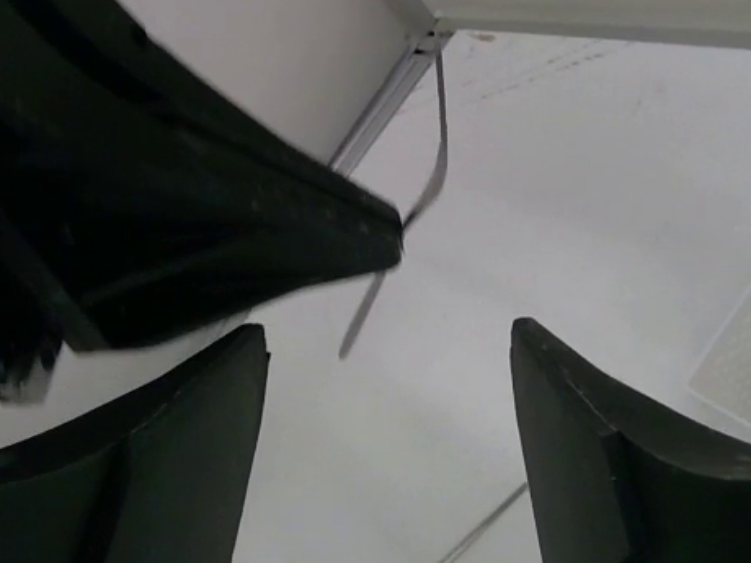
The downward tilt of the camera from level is 39°.
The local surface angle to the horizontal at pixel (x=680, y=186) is 0°.
